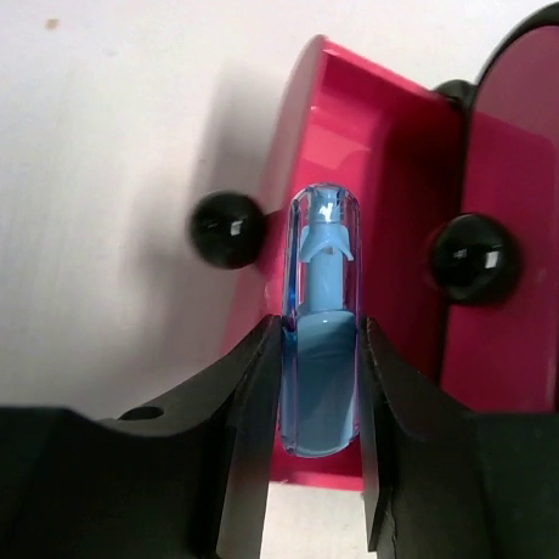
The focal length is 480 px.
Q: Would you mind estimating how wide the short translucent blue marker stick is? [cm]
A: The short translucent blue marker stick: about 2 centimetres.
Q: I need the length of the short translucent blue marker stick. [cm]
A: Roughly 8 centimetres.
